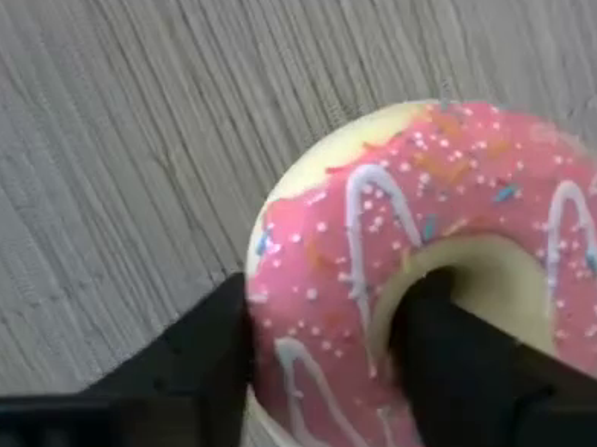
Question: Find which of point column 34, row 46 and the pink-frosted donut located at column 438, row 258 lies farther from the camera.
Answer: Point column 34, row 46.

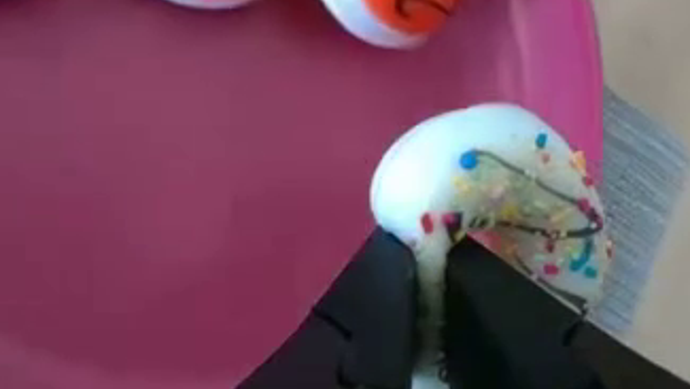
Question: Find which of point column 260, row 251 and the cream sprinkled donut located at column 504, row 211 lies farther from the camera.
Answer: Point column 260, row 251.

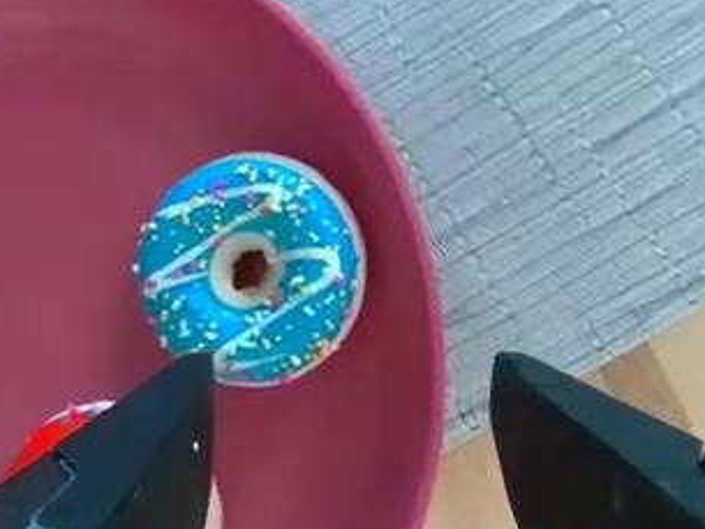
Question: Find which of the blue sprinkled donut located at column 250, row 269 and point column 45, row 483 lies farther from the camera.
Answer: The blue sprinkled donut located at column 250, row 269.

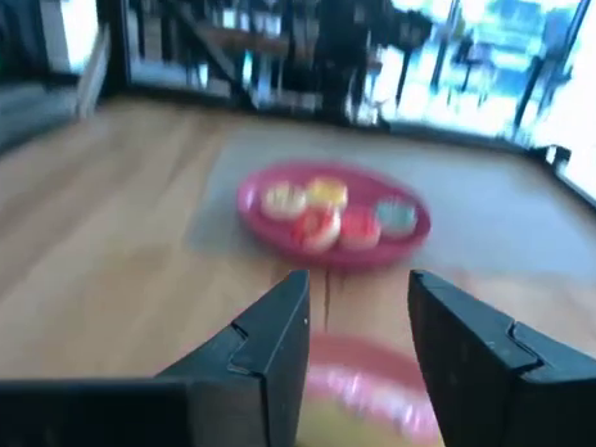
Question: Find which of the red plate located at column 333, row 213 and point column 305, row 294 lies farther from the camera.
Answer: The red plate located at column 333, row 213.

